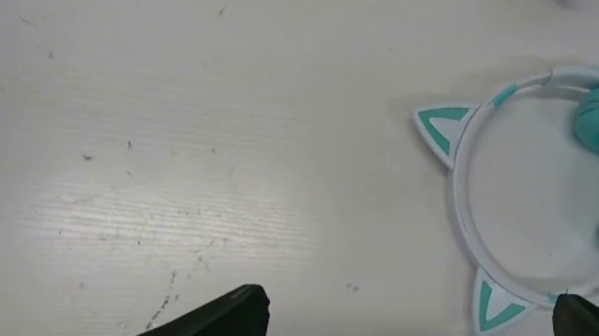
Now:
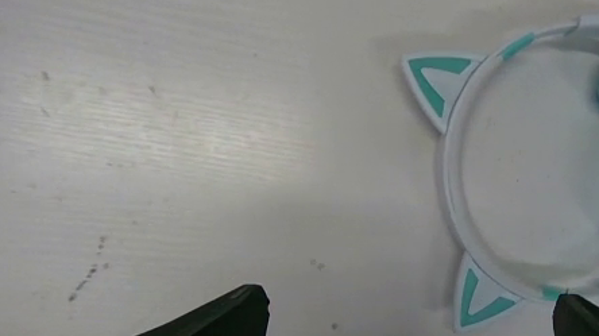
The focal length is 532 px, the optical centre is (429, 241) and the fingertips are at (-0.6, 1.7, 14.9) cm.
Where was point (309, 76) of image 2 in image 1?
[338, 132]
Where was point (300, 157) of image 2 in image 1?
[332, 197]
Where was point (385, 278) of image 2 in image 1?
[411, 295]
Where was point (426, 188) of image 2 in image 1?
[440, 216]
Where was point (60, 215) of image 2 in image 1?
[138, 257]
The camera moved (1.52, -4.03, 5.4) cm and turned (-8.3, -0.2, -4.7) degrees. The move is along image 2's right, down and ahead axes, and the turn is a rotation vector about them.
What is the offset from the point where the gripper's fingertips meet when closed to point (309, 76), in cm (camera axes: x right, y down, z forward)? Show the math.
Match in image 1: (338, 132)
Lens distortion: small
With the camera's turn undone = (338, 132) rotated by (8.3, 0.2, 4.7) degrees = (349, 41)
Parallax in x = 349 - 309 = 40 px
Pixels from centre = 349 - 429 = -80 px
Depth = (focal length * move right - pixels from centre * move ahead) / parallax = (532 * 1.52 - (-80) * 5.4) / 40 = (808.64 - (-432)) / 40 = 1240.64 / 40 = 31.0 cm
Right of the camera = (x - centre x) * depth / focal length = (309 - 429) * 31.0 / 532 = -7.0 cm
Down from the camera = (y - centre y) * depth / focal length = (76 - 241) * 31.0 / 532 = -9.6 cm
Offset = (right, down, depth) - fingertips = (-7.0, -9.6, 31.0) - (-0.6, 1.7, 14.9) = (-6.4, -11.3, 16.1) cm
Between the fingers? no
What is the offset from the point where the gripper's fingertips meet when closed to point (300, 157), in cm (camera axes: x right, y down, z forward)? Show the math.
Match in image 1: (332, 197)
Lens distortion: small
With the camera's turn undone = (332, 197) rotated by (8.3, 0.2, 4.7) degrees = (339, 110)
Parallax in y = 110 - 157 = -47 px
Pixels from centre = 110 - 241 = -131 px
Depth = (focal length * move down - pixels from centre * move ahead) / parallax = (532 * (-4.03) - (-131) * 5.4) / (-47) = (-2143.96 - (-707.4)) / (-47) = -1436.56 / (-47) = 30.6 cm
Right of the camera = (x - centre x) * depth / focal length = (300 - 429) * 30.6 / 532 = -7.4 cm
Down from the camera = (y - centre y) * depth / focal length = (157 - 241) * 30.6 / 532 = -4.8 cm
Offset = (right, down, depth) - fingertips = (-7.4, -4.8, 30.6) - (-0.6, 1.7, 14.9) = (-6.8, -6.5, 15.7) cm
Between the fingers? no
